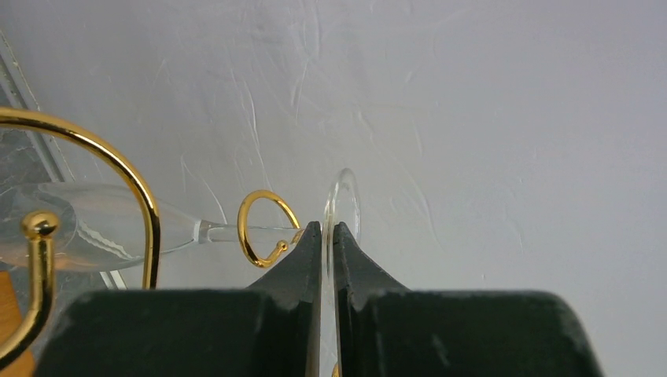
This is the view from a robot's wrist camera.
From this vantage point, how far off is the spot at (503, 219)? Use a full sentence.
The depth of the spot at (503, 219) is 275 mm.
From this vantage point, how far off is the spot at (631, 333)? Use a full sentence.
The depth of the spot at (631, 333) is 271 mm.
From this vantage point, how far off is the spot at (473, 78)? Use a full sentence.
The depth of the spot at (473, 78) is 250 mm.
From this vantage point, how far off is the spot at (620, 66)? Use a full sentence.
The depth of the spot at (620, 66) is 221 mm.
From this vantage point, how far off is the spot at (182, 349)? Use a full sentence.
The depth of the spot at (182, 349) is 31 mm.
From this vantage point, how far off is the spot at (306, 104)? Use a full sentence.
The depth of the spot at (306, 104) is 299 mm.
